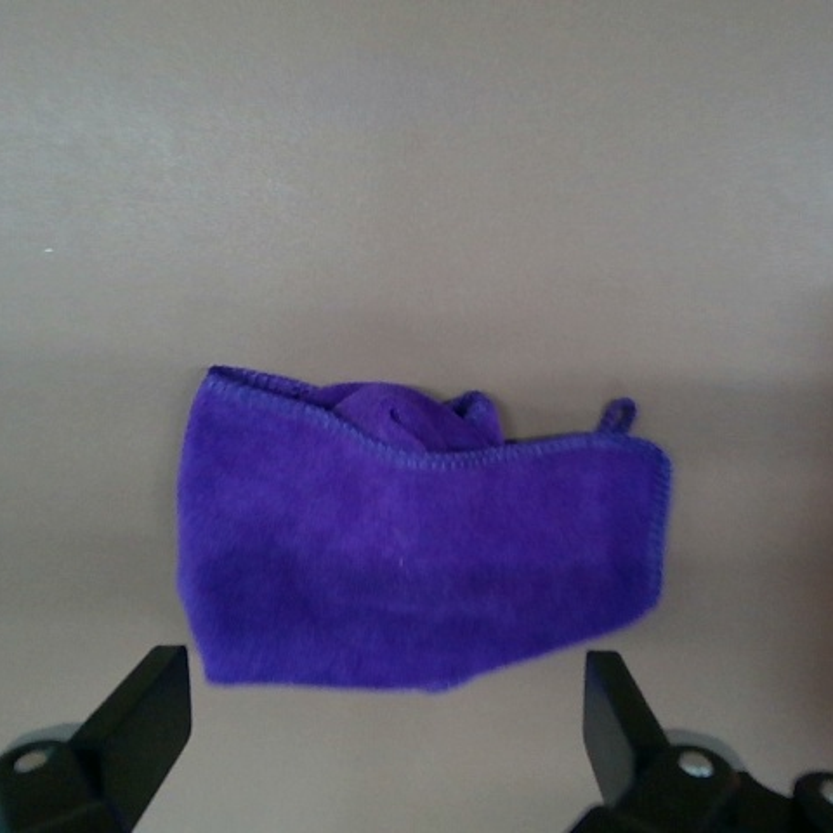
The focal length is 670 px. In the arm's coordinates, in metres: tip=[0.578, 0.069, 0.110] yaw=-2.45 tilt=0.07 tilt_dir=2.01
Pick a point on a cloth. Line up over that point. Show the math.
Cloth: at (419, 540)
Going straight down, the gripper lands at: (410, 538)
Gap right in the picture: about 0.003 m
Gap up in the picture: about -0.001 m
Picture right, in the arm's axes = (cos(yaw), sin(yaw)) = (cos(-2.45), sin(-2.45)) = (-0.770, -0.638)
Picture up, in the arm's axes = (-sin(yaw), cos(yaw)) = (0.638, -0.770)
Move = gap right * picture right + gap up * picture up = 0.003 * (-0.770, -0.638) + (-0.001) * (0.638, -0.770) = (-0.003, -0.001) m
Target = tip + move = (0.578, 0.069) + (-0.003, -0.001) = (0.575, 0.068) m
Length of the move = sqrt((-0.003)^2 + (-0.001)^2) = 0.003 m
Lined up before the move (within 0.02 m)? 0.003 < 0.02, so yes
